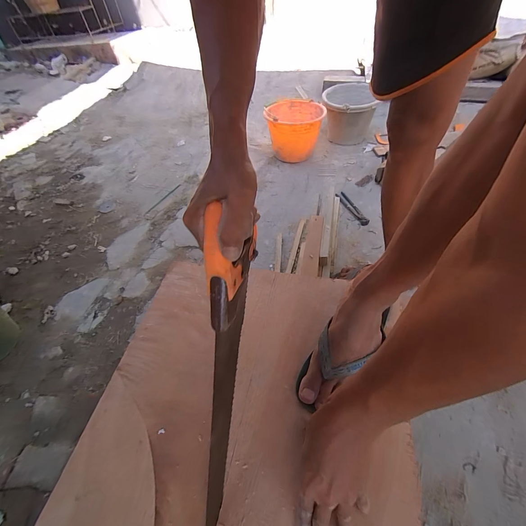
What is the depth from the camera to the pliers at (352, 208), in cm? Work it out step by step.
Opposite edges: (338, 193), (367, 225)
Actual size across the line of sight ≈ 18.1 cm
Apparent size = √((367 - 338)² + (225 - 193)²) = 43 px
Focal length ≈ 270 px
Distance = focal length · actual size / apparent size = 270 · 18.1 / 43 = 113.7 cm
